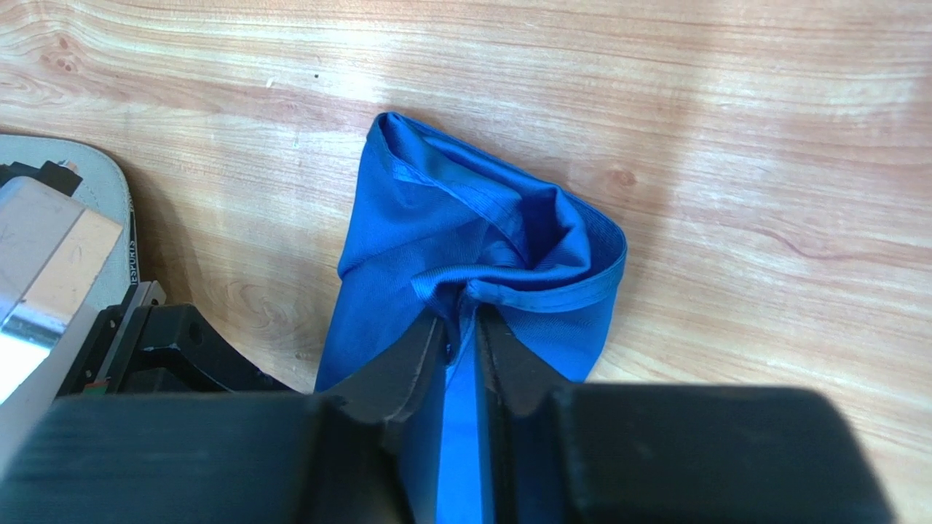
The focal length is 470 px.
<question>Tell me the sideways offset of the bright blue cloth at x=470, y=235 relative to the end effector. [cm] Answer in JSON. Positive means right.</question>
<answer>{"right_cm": 0.4}</answer>
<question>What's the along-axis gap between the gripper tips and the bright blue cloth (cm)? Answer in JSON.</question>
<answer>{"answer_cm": 3.0}</answer>
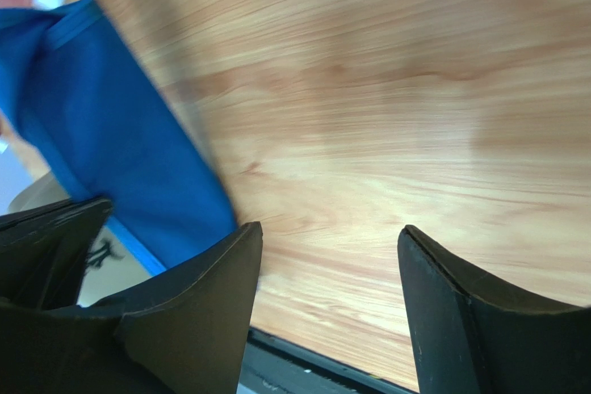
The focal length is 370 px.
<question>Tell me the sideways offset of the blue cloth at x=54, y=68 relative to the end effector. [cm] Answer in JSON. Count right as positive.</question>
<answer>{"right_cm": -15.5}</answer>
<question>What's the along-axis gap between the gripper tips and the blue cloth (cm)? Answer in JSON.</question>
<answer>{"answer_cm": 10.1}</answer>
